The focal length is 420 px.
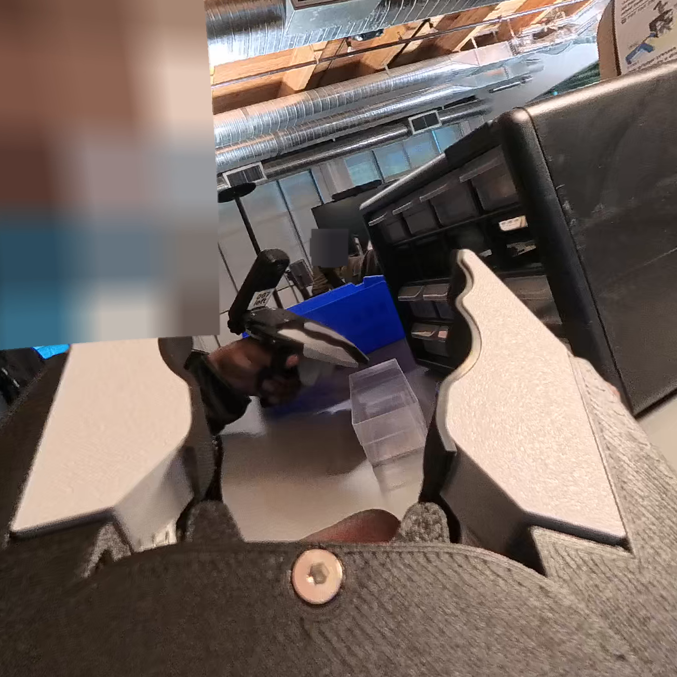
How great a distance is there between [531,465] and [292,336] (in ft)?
1.379

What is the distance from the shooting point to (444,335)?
1.438ft

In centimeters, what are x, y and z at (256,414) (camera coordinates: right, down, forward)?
(-12.0, 10.3, 60.9)

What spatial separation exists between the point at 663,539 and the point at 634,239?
0.267 metres

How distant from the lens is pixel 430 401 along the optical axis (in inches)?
17.24

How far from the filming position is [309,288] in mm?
4656

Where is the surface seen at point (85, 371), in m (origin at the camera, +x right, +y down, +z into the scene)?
(-0.051, 0.006, 0.082)

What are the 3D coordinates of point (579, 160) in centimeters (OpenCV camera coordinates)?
(14.8, -11.2, 25.4)

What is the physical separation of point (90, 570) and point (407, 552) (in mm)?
41

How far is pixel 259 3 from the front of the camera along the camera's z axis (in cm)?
245.2

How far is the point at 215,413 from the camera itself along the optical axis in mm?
538

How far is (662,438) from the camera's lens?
0.268 m

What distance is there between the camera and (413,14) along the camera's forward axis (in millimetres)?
3064

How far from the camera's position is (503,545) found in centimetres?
7.1

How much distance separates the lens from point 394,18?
3007 mm

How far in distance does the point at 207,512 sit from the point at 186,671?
0.061ft

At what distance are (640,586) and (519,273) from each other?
280 millimetres
